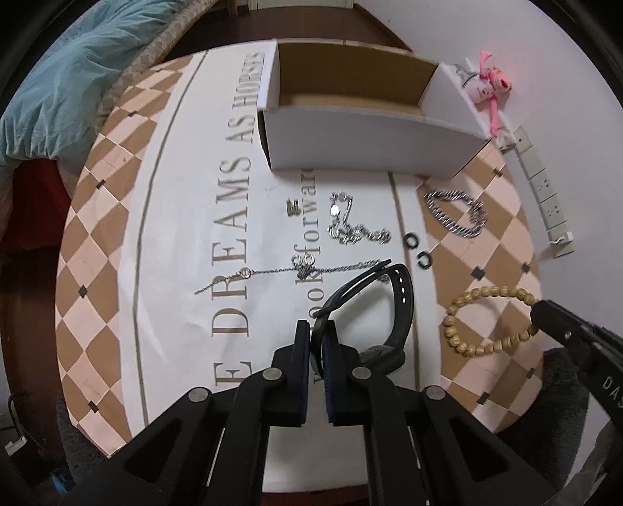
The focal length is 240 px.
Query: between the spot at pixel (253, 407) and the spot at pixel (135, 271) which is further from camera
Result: spot at pixel (135, 271)
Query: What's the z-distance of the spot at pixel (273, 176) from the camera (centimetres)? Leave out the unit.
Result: 19.0
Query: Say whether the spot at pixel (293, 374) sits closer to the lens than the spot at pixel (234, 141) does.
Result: yes
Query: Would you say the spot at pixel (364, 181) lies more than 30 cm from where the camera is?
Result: no
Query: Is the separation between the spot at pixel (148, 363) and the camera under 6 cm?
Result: no
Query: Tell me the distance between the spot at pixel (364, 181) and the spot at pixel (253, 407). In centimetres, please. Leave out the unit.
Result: 18.6
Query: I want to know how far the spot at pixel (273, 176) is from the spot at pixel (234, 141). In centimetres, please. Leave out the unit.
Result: 6.0
